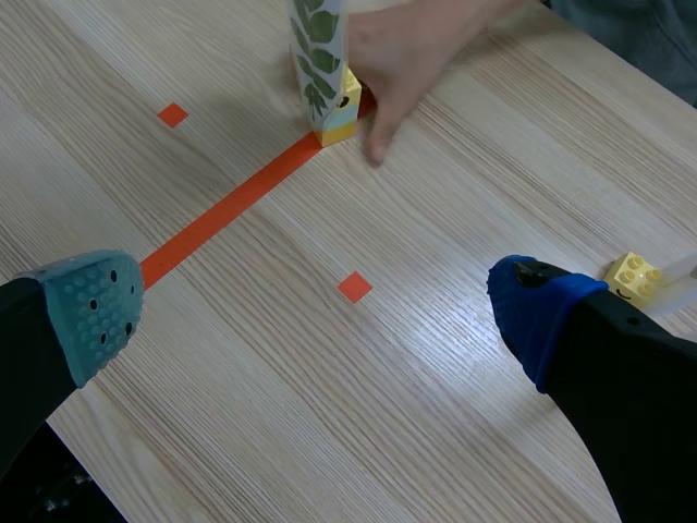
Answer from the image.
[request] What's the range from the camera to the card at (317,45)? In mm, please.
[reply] 278 millimetres.
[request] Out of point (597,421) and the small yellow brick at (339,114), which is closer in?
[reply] Point (597,421).
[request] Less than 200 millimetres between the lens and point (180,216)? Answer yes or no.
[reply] No.
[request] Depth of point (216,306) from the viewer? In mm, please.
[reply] 311 millimetres.
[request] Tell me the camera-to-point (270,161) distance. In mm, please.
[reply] 362 millimetres.
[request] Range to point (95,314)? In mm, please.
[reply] 94 millimetres.
